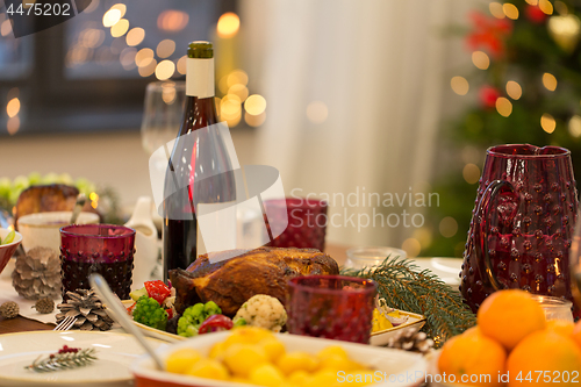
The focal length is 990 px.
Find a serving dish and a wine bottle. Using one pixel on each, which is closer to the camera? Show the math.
Serving dish: pixel (374, 337), depth ≈ 105.1 cm
Wine bottle: pixel (195, 163), depth ≈ 139.2 cm
Compare the depths: 105.1 < 139.2
Closer: serving dish
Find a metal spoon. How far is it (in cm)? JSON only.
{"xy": [121, 314], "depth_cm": 91.0}
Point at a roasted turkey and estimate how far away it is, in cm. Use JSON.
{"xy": [246, 277], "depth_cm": 110.8}
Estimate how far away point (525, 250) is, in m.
1.138
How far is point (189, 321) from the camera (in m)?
1.080
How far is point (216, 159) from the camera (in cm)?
140.6
